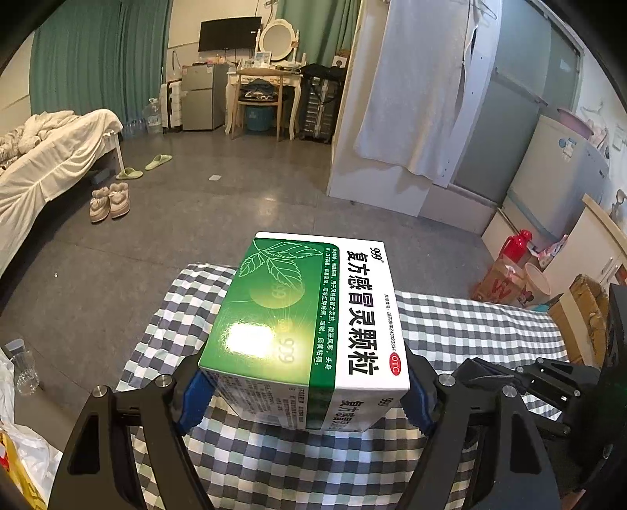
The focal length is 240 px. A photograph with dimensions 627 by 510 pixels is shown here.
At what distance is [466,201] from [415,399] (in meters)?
1.660

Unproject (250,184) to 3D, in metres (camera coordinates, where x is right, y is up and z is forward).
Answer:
(-0.328, 0.511, 1.383)

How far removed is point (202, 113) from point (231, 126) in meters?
0.420

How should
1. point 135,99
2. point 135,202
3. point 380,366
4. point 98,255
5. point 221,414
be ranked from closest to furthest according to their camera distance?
point 380,366 < point 221,414 < point 98,255 < point 135,202 < point 135,99

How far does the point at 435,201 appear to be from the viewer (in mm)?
1332

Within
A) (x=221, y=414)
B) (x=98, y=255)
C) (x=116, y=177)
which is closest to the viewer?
(x=221, y=414)

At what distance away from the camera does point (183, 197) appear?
1221 mm

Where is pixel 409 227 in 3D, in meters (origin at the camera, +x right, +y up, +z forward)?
(0.609, 0.242, 1.295)

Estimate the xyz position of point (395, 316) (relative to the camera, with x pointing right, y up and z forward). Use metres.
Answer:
(0.037, -0.019, 0.091)

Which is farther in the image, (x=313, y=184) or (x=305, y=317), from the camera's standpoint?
(x=313, y=184)

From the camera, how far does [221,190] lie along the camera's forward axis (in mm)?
1308

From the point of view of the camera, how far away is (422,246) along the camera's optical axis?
1193 millimetres

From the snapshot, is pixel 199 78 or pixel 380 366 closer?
pixel 380 366

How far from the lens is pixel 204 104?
198.1 centimetres

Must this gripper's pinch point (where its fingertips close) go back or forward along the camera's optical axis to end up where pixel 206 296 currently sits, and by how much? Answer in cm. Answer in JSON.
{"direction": "forward", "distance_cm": 6.8}

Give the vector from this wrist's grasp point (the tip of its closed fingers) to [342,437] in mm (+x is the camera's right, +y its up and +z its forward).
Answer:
(28, -86, 12)

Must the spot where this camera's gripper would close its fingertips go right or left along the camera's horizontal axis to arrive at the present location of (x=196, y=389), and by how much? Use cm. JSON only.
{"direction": "left", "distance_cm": 3.8}

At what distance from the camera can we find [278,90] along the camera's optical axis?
5.578 ft

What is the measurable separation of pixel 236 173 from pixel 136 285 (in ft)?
3.303

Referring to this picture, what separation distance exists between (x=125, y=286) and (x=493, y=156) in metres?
2.045

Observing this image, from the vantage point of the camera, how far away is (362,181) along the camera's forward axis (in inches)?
50.62

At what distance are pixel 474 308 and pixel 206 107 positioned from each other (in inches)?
110.25

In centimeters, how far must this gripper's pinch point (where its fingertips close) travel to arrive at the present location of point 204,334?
9.1

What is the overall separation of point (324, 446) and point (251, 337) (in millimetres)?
118

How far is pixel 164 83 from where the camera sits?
1758 mm

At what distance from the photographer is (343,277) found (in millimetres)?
106
